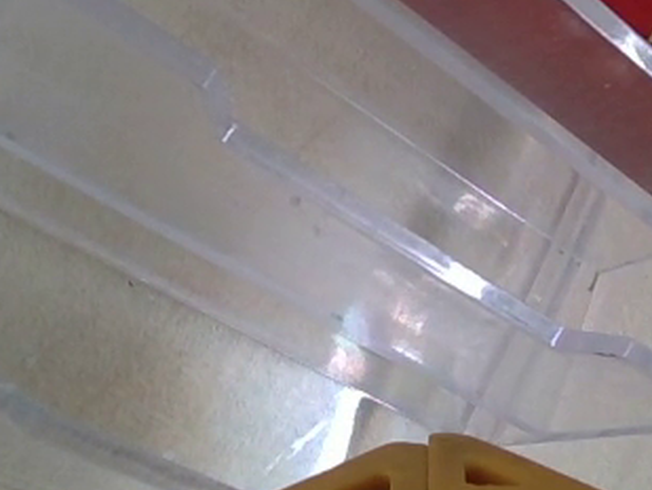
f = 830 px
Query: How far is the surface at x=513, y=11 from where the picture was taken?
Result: 0.093 meters.
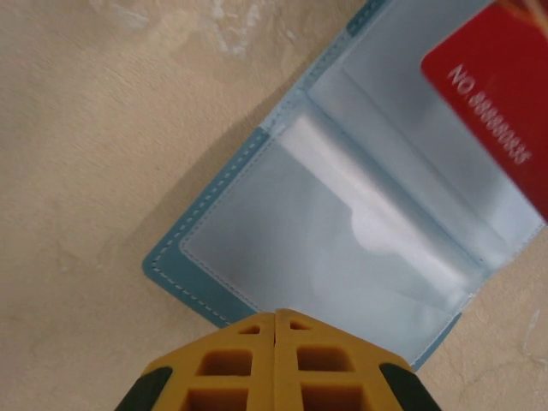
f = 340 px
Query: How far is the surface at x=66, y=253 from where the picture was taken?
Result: 0.115 meters.
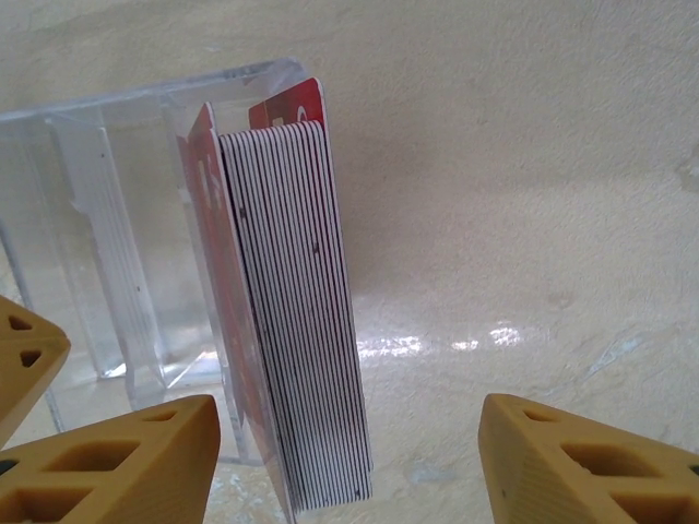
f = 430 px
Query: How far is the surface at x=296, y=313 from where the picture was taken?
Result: 0.084 meters.
